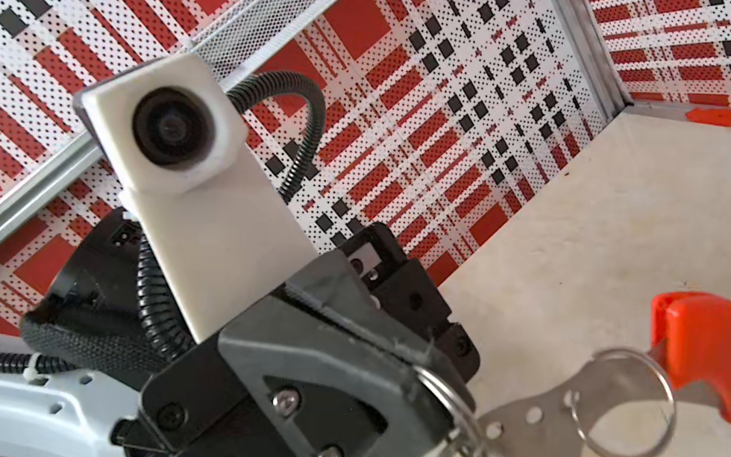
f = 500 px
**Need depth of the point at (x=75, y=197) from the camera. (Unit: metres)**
0.671

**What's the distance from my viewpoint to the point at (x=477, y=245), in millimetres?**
833

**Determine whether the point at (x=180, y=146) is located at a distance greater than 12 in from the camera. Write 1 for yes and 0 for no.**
0

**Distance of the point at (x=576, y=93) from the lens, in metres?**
0.807

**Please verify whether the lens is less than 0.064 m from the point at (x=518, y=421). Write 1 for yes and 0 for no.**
0

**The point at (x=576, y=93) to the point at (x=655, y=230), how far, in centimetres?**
34.2

